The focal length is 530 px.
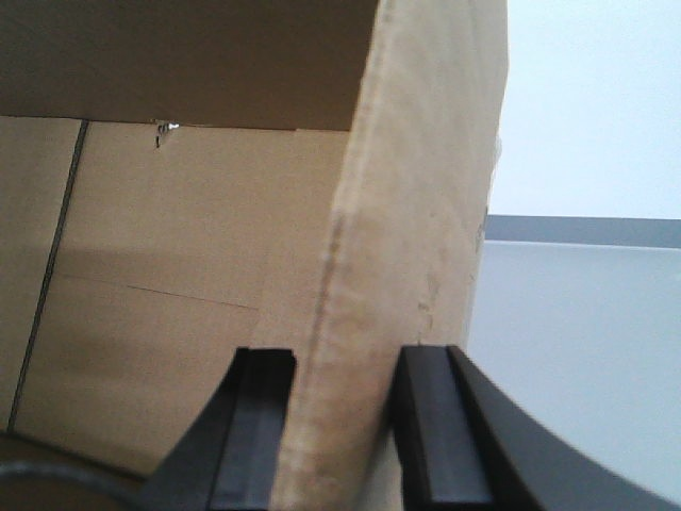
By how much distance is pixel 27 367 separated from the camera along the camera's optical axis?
40.6 centimetres

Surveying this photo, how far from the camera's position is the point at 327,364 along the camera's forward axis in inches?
2.97

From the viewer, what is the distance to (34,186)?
0.44 metres

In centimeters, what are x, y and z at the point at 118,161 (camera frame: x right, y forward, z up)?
(-17.7, 42.2, 6.1)

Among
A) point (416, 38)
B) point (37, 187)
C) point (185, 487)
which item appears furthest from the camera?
point (37, 187)

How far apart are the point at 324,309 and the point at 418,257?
4.5cm

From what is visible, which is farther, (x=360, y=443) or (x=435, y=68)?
(x=435, y=68)

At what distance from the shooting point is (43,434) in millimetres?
390

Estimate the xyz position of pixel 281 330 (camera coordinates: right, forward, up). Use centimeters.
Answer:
(-3.9, 34.6, -6.1)

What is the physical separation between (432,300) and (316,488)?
7.2 centimetres

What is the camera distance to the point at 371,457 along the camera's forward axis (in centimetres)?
9.5

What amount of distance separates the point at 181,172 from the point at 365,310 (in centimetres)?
34.6

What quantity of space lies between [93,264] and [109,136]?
105mm

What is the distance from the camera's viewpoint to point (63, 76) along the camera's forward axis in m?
0.35

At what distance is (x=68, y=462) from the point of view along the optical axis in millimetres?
367

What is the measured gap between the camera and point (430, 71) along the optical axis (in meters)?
0.11

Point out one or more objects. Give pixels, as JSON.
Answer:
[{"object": "dark grey strip", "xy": [584, 228]}]

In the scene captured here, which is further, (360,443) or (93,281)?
(93,281)
